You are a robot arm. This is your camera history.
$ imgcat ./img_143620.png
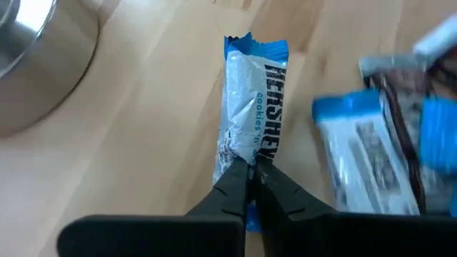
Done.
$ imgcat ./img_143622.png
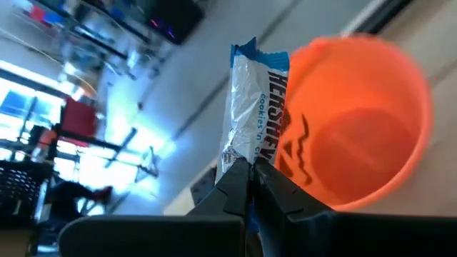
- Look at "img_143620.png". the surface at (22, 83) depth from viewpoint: 13 centimetres
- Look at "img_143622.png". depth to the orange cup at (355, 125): 27 centimetres
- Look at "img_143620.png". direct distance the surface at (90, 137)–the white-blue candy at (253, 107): 8 centimetres
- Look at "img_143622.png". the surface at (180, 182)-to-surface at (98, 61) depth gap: 173 centimetres
